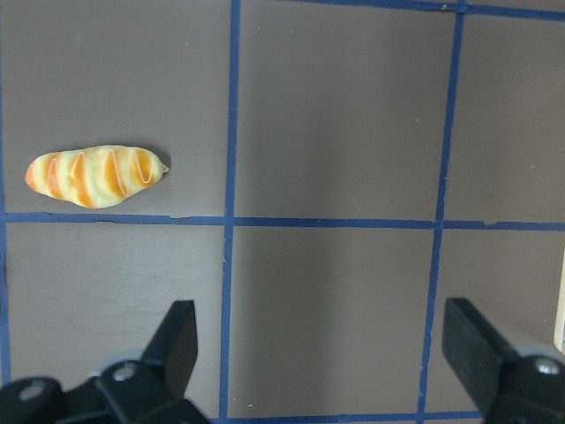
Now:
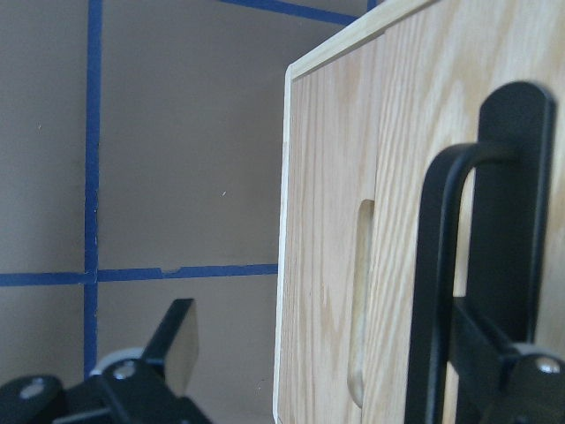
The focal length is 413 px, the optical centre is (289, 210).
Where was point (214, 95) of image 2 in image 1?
[531, 93]
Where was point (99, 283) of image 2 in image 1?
[443, 230]
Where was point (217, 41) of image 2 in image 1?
[536, 51]
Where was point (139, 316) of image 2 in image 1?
[466, 255]
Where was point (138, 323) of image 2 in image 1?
[465, 261]
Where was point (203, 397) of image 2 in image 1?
[503, 321]
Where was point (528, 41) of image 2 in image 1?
out of view
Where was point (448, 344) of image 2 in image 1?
on the gripper
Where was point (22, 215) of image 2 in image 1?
[401, 180]
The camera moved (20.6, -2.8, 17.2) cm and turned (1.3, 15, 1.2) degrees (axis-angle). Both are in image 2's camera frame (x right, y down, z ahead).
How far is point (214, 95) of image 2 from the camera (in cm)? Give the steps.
Same point in image 1: (531, 93)
Lens distortion: small
Corrected for the turn = (531, 93) rotated by (-1.3, -15, -1.2) degrees = (400, 111)
Parallax in x = 400 − 214 = 186 px
Pixels from centre = 400 − 289 = 111 px
Depth = (focal length × move right − pixels from centre × move ahead) / parallax = (413 × 20.6 − 111 × 17.2) / 186 = (8507.8 − 1909.2) / 186 = 6598.6 / 186 = 35.5 cm
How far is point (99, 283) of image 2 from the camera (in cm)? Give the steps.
Same point in image 1: (443, 230)
Lens distortion: small
Corrected for the turn = (443, 230) rotated by (-1.3, -15, -1.2) degrees = (329, 236)
Parallax in x = 329 − 99 = 230 px
Pixels from centre = 329 − 289 = 40 px
Depth = (focal length × move right − pixels from centre × move ahead) / parallax = (413 × 20.6 − 40 × 17.2) / 230 = (8507.8 − 688) / 230 = 7819.8 / 230 = 34.0 cm
